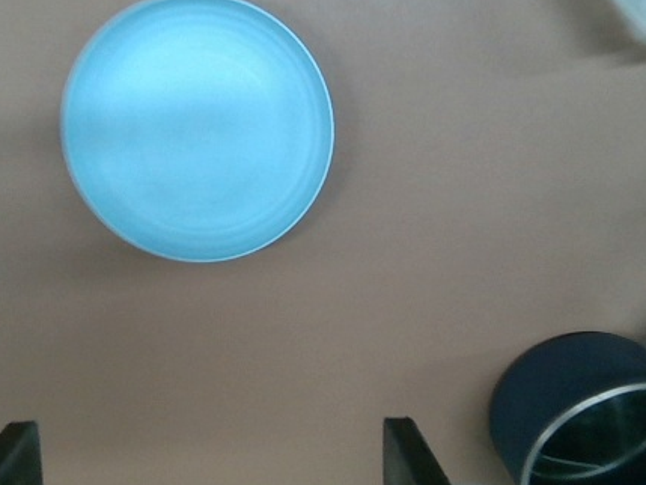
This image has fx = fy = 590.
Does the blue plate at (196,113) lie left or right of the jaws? left
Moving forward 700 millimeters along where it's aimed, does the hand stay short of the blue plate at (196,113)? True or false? false
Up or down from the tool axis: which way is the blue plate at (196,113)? up
